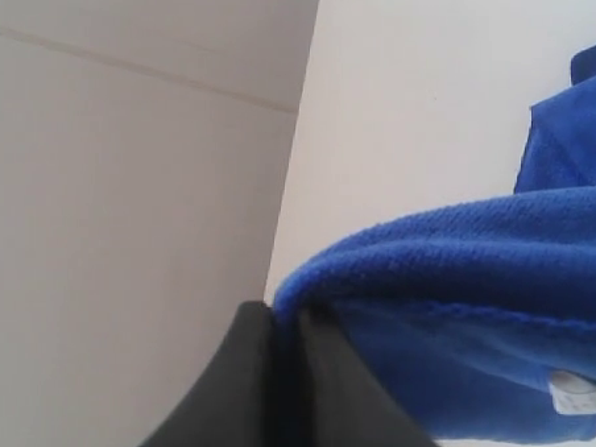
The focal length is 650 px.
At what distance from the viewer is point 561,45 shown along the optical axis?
450mm

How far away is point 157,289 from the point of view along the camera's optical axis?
34.10 inches

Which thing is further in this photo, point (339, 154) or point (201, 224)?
point (201, 224)

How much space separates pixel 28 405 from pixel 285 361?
789 millimetres

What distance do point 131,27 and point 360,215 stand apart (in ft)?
1.33

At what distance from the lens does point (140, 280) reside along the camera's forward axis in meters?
0.85

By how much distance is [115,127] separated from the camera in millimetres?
814

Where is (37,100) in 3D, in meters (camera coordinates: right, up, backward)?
(-0.310, 0.146, -0.759)

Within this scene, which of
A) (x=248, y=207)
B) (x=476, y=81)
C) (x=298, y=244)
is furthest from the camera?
(x=248, y=207)

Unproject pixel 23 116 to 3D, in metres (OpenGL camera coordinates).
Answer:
(-0.325, 0.126, -0.753)

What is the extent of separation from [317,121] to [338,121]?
39mm

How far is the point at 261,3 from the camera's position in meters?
0.87

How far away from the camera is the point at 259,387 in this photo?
88 mm

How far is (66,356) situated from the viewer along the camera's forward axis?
0.82m

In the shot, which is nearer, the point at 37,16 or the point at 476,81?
the point at 476,81

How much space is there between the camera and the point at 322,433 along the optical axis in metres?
0.08

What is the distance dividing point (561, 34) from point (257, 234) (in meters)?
0.56

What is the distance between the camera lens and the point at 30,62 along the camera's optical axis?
74.6 centimetres

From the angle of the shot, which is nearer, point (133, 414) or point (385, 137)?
point (385, 137)

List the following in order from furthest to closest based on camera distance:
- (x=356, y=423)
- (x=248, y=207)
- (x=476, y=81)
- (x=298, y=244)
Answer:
(x=248, y=207)
(x=298, y=244)
(x=476, y=81)
(x=356, y=423)

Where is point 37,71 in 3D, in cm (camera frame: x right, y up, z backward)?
(-30.8, 17.9, -75.2)

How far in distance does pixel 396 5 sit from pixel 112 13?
372mm

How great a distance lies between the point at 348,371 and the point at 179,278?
0.81m
